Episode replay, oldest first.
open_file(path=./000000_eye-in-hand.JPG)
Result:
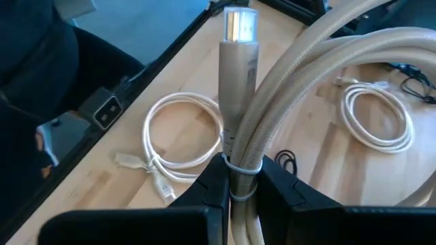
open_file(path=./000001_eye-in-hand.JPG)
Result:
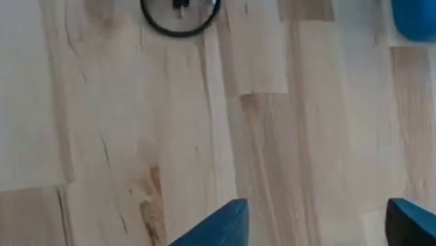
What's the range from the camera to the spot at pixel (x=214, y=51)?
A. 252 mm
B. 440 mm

A

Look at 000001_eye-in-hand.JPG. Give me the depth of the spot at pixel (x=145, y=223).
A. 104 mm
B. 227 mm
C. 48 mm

B

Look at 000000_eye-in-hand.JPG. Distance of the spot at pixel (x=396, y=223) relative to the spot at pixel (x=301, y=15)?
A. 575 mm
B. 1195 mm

A

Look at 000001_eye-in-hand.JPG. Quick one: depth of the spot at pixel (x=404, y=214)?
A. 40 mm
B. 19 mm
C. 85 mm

C

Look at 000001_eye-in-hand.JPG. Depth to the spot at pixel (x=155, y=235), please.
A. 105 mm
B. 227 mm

B

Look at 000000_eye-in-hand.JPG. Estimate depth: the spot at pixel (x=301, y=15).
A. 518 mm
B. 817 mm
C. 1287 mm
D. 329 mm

A

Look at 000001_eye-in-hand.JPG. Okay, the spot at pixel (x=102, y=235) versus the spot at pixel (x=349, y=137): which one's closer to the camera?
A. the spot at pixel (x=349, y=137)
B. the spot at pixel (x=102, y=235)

B

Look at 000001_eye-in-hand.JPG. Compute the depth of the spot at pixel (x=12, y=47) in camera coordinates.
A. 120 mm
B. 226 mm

B

